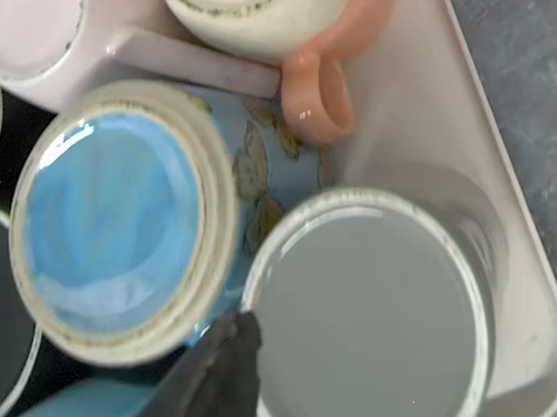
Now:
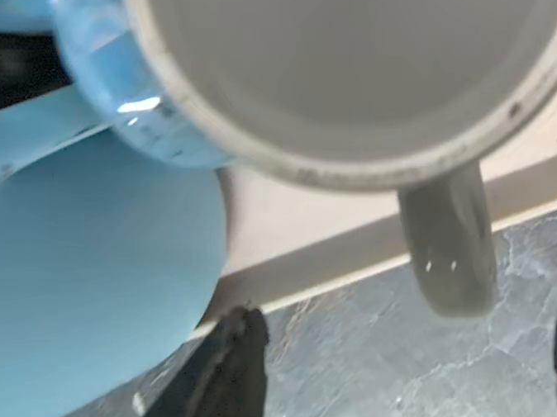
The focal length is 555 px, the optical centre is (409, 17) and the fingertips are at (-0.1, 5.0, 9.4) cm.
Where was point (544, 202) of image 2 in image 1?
out of view
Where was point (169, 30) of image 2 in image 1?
[279, 416]
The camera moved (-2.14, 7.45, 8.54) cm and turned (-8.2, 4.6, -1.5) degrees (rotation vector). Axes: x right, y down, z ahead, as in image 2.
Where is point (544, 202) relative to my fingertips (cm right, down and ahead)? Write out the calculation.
Match in image 1: out of view, so can't triangulate
Depth ≈ 17.5 cm
Right of the camera ≈ 4.3 cm
Down from the camera ≈ 5.5 cm
From the fingertips = (right, down, depth) − fingertips = (4.3, 5.5, 17.5) − (-0.1, 5.0, 9.4) = (4.4, 0.5, 8.1) cm
Between the fingers? no
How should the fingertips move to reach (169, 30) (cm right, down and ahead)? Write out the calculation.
Match in image 1: (279, 416)
Lens distortion: small, but non-square pixels can throw off triangulation
Depth ≈ 8.4 cm
Right of the camera = (x − centre x) × depth ÷ focal length = (169 − 409) × 8.4 ÷ 555 = -3.6 cm
Down from the camera = (y − centre y) × depth ÷ focal length = (30 − 17) × 8.4 ÷ 555 = 0.2 cm
From the fingertips = (right, down, depth) − fingertips = (-3.6, 0.2, 8.4) − (-0.1, 5.0, 9.4) = (-3.5, -4.8, -1.0) cm
Between the fingers? no
